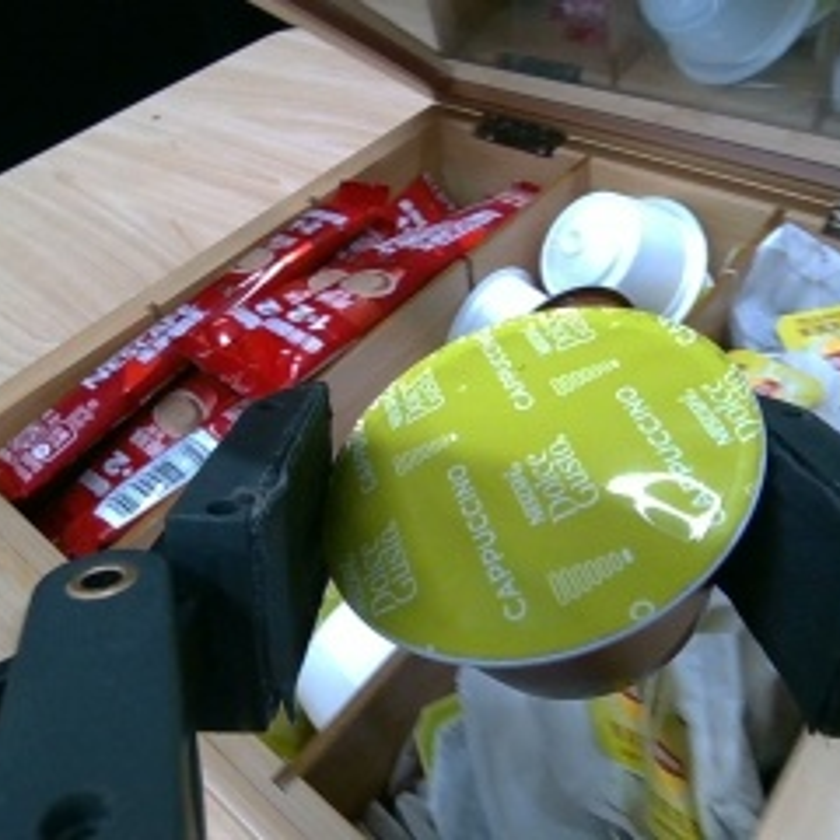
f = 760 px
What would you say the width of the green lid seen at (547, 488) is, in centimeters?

I'd estimate 4.6 cm.

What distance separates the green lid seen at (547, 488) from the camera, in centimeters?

Looks like 7.4 cm.

